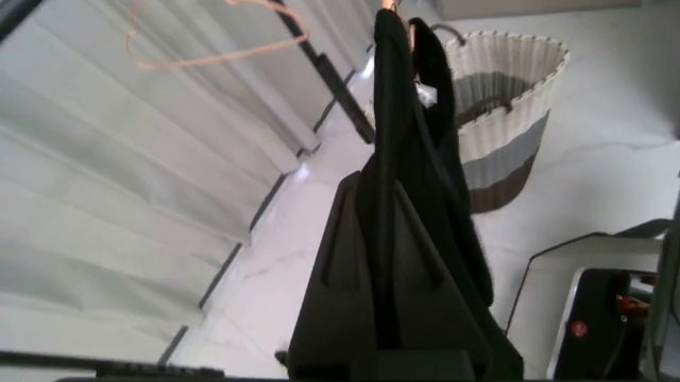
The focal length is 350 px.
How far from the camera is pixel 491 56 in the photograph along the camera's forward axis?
38.55 inches

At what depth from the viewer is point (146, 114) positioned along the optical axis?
3.802 feet

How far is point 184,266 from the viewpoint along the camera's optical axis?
143.8cm

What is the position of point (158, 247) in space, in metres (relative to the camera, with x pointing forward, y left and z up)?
(1.340, 0.693, -0.215)

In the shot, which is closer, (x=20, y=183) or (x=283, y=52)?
(x=20, y=183)

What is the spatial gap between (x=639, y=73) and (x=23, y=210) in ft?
6.472

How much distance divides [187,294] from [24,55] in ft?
3.272

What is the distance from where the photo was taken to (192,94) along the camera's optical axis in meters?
1.252

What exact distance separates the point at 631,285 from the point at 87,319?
1.587 metres

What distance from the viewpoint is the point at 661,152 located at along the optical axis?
39.70 inches

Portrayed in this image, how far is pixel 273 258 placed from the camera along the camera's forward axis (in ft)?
4.851

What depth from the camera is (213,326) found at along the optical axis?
1449 mm

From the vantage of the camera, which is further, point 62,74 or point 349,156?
point 349,156

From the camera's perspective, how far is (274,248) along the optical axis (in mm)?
1501

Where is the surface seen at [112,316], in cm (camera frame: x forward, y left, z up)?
(124.8, 81.9, -45.3)

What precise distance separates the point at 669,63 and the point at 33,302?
216.2cm

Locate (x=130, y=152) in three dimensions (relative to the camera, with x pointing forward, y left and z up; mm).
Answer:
(1165, 702, 137)

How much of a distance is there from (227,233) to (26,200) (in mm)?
674

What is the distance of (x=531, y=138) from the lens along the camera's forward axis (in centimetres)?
92.8

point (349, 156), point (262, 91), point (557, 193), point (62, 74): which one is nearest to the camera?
point (62, 74)

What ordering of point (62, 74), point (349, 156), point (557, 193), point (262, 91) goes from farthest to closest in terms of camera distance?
1. point (349, 156)
2. point (262, 91)
3. point (557, 193)
4. point (62, 74)

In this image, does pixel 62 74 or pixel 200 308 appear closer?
pixel 62 74

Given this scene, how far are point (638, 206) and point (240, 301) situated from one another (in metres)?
1.408
